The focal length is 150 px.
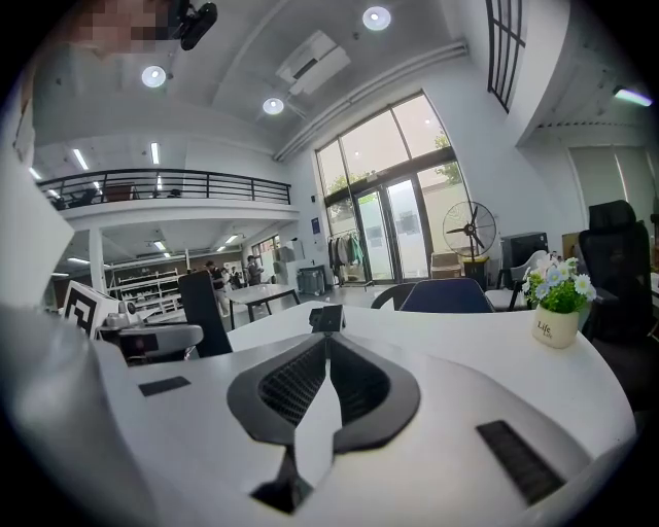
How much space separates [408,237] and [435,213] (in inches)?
29.79

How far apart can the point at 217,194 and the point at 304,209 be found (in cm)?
252.6

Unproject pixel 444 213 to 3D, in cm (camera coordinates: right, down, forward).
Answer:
(229.2, -88.1, 264.5)

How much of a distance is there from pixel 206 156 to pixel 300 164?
9.405ft

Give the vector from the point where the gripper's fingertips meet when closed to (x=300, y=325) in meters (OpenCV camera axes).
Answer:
(-0.126, 0.252, 0.546)

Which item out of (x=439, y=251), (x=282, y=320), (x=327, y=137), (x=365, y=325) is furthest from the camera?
(x=327, y=137)

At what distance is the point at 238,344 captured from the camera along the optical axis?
528mm

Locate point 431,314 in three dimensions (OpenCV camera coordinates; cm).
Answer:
(37.6, 21.1, 49.4)

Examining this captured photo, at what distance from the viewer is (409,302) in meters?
0.67

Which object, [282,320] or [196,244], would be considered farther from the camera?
[196,244]

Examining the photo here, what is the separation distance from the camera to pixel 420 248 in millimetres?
3053

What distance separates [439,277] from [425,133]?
3.04 m

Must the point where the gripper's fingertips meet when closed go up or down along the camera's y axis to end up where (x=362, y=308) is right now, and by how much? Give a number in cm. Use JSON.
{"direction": "down", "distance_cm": 18.7}

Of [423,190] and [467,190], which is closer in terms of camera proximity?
[467,190]

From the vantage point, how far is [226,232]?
15.571 ft

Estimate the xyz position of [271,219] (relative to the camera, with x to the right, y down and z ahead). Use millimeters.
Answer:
(-1730, -1114, 4354)

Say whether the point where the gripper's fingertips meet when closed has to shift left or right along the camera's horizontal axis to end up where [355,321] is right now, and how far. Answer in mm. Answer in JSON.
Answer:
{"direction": "right", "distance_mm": 110}

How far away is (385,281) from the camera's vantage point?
12.031 feet

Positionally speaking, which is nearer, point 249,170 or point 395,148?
point 395,148

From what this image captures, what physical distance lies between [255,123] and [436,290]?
252.18 inches

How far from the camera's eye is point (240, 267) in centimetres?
623.5

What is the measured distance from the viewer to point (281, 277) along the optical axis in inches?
205.36

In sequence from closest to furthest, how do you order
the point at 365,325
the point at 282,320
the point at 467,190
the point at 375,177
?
the point at 365,325
the point at 282,320
the point at 467,190
the point at 375,177

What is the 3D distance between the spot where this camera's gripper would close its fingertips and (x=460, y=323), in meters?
0.52

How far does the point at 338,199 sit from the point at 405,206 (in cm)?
182.8

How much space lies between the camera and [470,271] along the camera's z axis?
6.676 feet

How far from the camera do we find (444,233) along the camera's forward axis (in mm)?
1892
